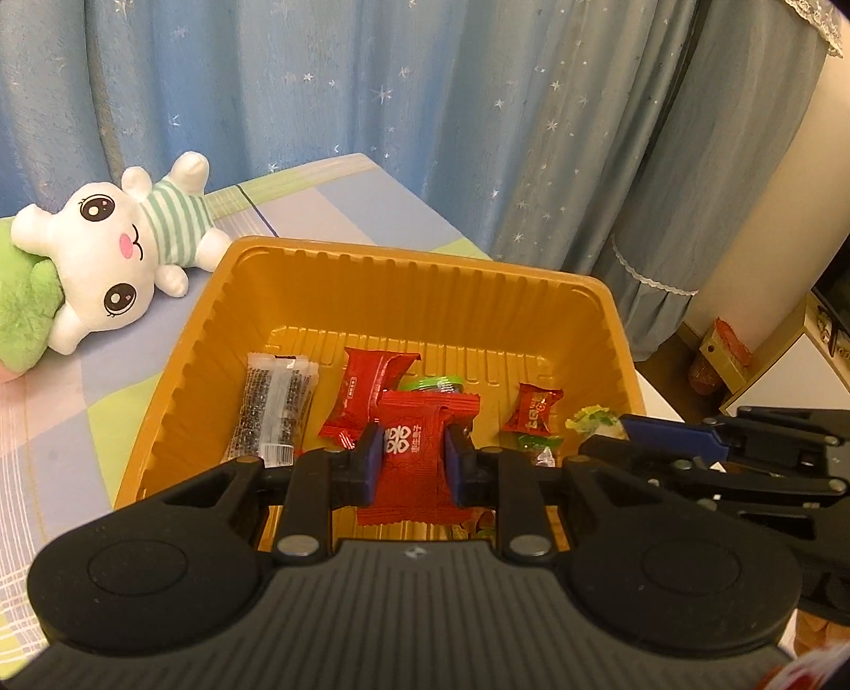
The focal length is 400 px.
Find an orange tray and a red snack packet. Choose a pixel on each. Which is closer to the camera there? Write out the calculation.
Orange tray: pixel (500, 327), depth ≈ 28.7 cm
Red snack packet: pixel (373, 372), depth ≈ 23.9 cm
Comparison: 23.9 < 28.7
Closer to the camera: red snack packet
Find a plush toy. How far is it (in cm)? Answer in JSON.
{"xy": [113, 243], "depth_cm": 22.9}
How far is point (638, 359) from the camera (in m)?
1.282
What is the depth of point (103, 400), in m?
0.232
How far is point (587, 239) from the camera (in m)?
1.157
